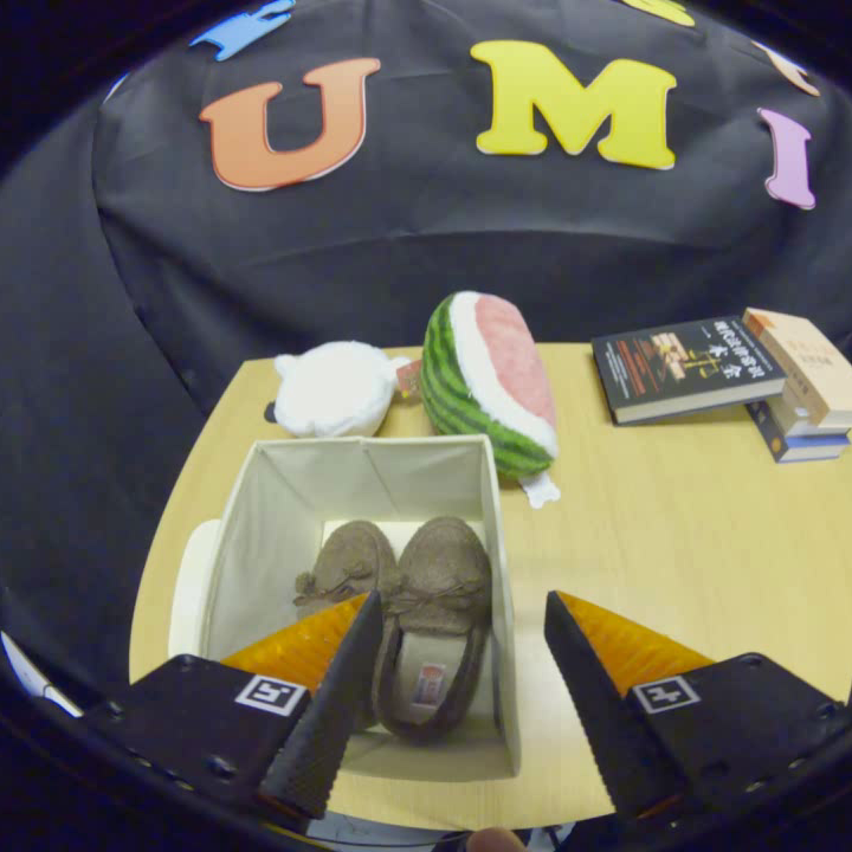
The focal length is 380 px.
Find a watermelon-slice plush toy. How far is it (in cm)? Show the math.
Position in the image: (484, 376)
Edge pixels: (428, 417), (549, 387)
Span in the image = √((549 − 428)² + (417 − 387)²) = 125 px
Actual span ≈ 13.5 cm
Distance from the camera = focal length × actual span ÷ span in the image = 380 × 13.5 ÷ 125 = 41.0 cm
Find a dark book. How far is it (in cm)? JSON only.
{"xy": [684, 368], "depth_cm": 46.7}
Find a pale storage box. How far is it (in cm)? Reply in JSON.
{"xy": [316, 483], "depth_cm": 31.6}
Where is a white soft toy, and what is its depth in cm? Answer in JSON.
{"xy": [337, 388], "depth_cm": 40.5}
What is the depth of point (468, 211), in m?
0.53
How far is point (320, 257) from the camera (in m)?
0.57
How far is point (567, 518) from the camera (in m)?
0.40
